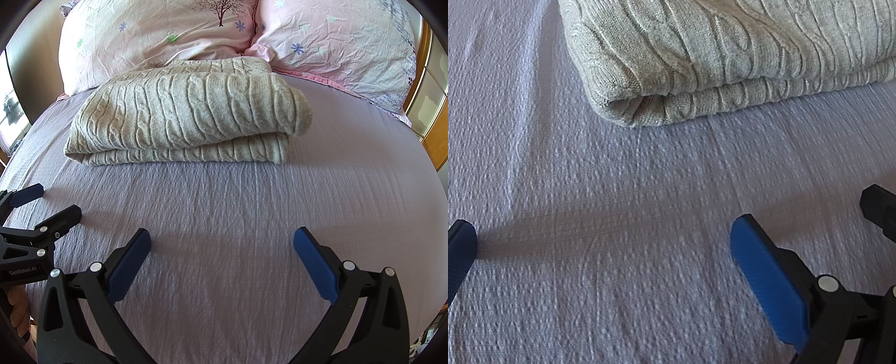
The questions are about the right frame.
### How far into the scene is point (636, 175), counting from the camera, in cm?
Roughly 13.7 cm

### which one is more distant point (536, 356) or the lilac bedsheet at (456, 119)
The lilac bedsheet at (456, 119)

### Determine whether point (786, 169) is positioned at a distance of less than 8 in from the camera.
Yes

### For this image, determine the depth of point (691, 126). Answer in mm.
Roughly 156 mm

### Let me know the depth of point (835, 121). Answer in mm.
Roughly 184 mm

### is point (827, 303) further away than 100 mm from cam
No

